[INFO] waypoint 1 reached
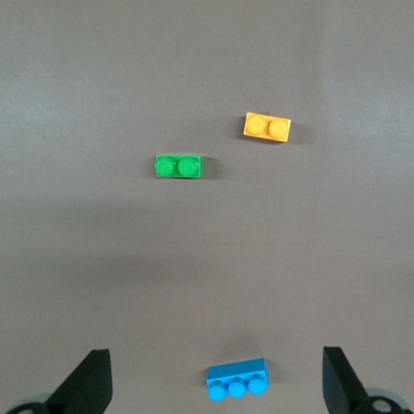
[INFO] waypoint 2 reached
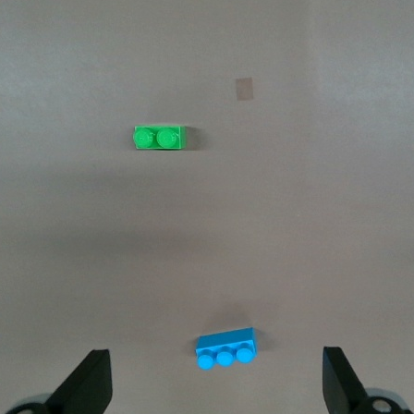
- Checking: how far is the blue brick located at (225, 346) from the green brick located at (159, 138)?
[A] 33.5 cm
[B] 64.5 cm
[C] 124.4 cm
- A
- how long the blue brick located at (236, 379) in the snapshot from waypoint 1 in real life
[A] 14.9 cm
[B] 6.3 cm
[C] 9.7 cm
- C
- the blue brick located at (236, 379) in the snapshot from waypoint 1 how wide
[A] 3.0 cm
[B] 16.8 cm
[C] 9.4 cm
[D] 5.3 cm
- D
